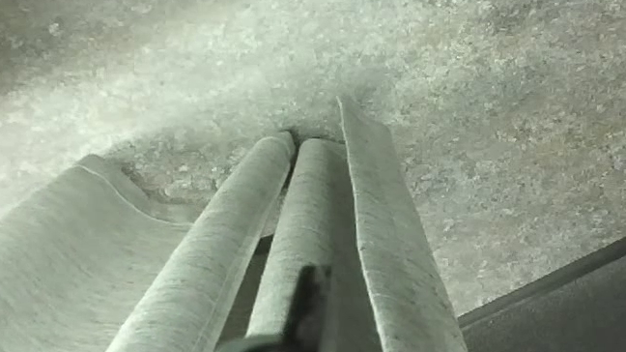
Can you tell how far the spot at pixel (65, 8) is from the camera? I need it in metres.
Approx. 1.321 metres.
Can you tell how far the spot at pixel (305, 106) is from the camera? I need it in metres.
Approx. 1.354 metres.
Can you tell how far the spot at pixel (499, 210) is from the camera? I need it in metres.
Approx. 1.386 metres.
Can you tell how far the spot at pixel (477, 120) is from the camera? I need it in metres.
Approx. 1.352 metres.
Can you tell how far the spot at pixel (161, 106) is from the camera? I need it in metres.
Approx. 1.358 metres.
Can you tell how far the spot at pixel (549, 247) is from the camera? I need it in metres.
Approx. 1.394 metres.
